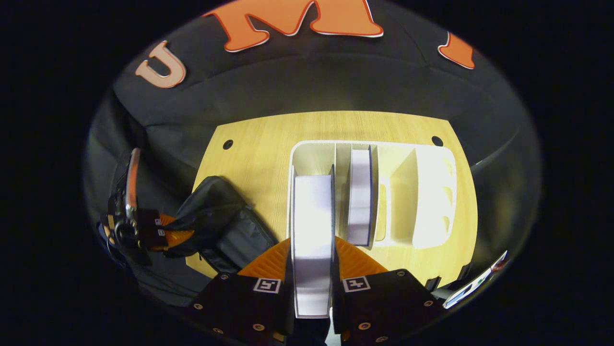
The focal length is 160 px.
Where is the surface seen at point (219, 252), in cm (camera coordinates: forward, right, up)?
(39.4, -29.5, -28.0)

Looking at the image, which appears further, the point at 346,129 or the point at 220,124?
the point at 220,124

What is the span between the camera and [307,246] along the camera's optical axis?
0.364 feet

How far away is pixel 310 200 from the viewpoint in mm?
126

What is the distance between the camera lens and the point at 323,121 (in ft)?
1.735

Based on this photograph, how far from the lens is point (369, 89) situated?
1.163 ft

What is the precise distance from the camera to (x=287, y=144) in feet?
1.710

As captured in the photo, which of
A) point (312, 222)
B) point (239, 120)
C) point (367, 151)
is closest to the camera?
point (312, 222)

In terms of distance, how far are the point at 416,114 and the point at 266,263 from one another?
64.5cm

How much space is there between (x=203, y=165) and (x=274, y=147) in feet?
1.188

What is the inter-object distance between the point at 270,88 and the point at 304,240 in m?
0.481

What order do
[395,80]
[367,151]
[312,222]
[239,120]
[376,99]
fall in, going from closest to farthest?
[312,222] → [367,151] → [395,80] → [376,99] → [239,120]

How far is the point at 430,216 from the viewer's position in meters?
0.215

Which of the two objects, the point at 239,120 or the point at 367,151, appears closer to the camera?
the point at 367,151

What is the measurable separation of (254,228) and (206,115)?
0.598 meters

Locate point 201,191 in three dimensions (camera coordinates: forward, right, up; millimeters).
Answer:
(421, -355, -53)

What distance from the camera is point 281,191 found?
18.16 inches

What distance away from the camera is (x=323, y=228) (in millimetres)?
117

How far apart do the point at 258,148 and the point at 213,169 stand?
0.228 m

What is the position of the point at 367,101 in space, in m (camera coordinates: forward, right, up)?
(0.419, 0.195, 0.283)

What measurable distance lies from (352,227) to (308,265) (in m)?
0.097

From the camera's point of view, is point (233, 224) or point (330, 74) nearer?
point (330, 74)

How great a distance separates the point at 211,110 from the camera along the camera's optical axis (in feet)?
1.656
